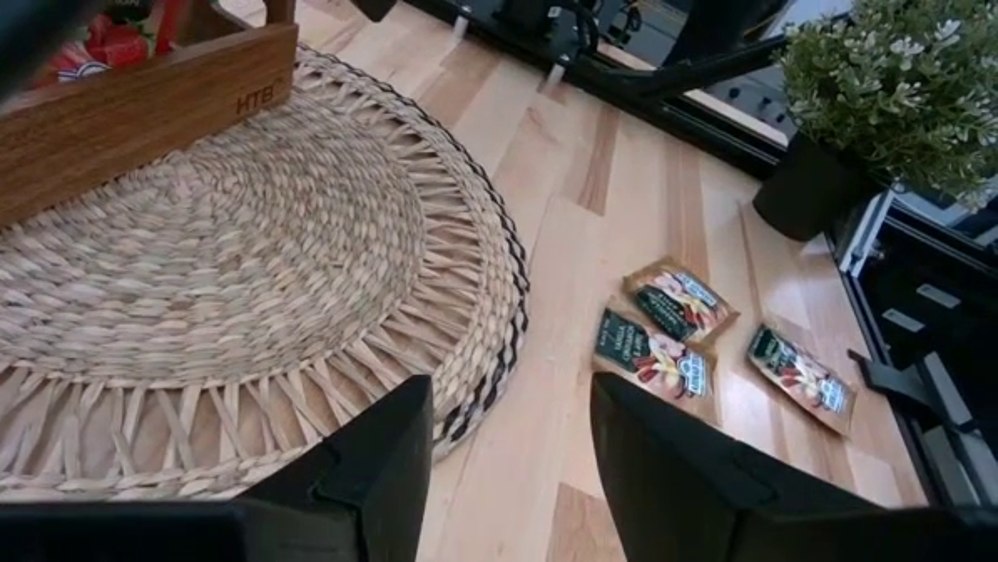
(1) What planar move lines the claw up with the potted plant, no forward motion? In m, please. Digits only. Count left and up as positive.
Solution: -0.280, 0.084
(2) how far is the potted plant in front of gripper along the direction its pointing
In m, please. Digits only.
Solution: 0.305
